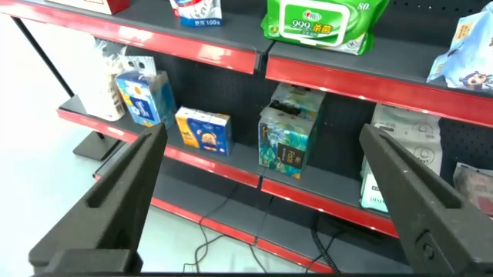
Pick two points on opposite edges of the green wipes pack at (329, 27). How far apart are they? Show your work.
Real size ≈ 19.4 cm
Endpoints: (262, 27), (370, 27)
Size in the image = 370 - 262 = 108 px
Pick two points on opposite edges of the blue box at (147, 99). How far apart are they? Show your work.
Real size ≈ 15.3 cm
Endpoints: (126, 106), (172, 92)
Size in the image = √((172 - 126)² + (106 - 92)²) = 48 px
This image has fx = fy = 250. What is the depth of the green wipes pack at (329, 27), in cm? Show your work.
Distance from the camera = focal length × real size / size in the image = 250 × 19.4 / 108 = 44.9 cm
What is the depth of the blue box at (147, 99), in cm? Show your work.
Distance from the camera = focal length × real size / size in the image = 250 × 15.3 / 48 = 79.7 cm
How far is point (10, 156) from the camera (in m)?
1.373
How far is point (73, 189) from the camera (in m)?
1.256
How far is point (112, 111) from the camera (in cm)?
86.0
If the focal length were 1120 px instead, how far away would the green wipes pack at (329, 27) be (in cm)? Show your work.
Distance from the camera = focal length × real size / size in the image = 1120 × 19.4 / 108 = 201.2 cm
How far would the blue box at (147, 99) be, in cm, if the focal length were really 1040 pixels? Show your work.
Distance from the camera = focal length × real size / size in the image = 1040 × 15.3 / 48 = 331.5 cm
